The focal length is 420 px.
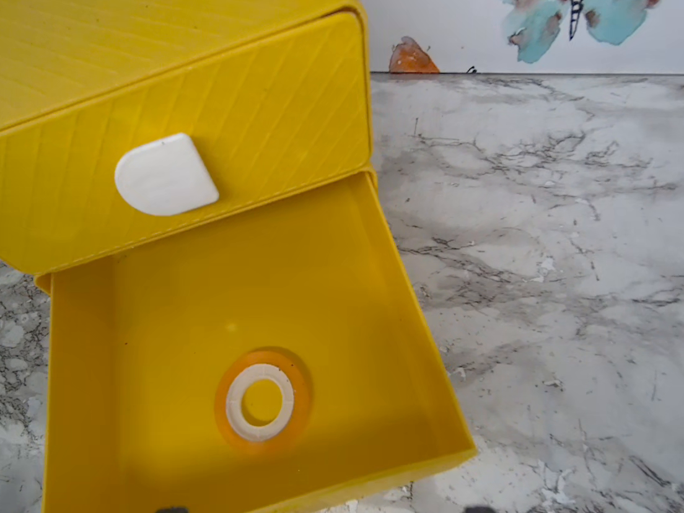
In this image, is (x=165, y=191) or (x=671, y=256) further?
(x=671, y=256)

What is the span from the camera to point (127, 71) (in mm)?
159

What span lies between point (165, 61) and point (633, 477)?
331 millimetres

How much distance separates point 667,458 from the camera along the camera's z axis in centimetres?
26.5

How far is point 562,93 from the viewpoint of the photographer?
44.4cm

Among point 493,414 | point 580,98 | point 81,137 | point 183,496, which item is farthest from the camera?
point 580,98

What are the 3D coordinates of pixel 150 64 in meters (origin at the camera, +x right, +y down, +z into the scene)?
(-0.073, -0.067, 0.158)

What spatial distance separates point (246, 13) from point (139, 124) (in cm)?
5.7

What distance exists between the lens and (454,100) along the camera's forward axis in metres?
0.46

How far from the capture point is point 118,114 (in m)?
0.15

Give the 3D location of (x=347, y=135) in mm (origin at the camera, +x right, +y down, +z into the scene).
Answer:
(2, -50, 193)

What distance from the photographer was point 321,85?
0.17 m

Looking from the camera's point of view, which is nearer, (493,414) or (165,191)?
(165,191)

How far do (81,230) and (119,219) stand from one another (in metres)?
0.02

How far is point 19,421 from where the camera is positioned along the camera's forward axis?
1.053 ft

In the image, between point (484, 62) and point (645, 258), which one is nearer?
point (645, 258)

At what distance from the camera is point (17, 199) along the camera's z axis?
0.17m

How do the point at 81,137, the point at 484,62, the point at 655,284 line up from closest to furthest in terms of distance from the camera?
the point at 81,137 < the point at 655,284 < the point at 484,62

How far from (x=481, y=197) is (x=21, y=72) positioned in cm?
33.7

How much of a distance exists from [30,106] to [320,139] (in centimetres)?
11.4

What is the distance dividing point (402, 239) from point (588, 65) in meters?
0.28

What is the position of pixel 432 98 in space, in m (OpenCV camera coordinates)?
(0.092, -0.152, 0.464)

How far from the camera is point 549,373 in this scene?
30.0cm
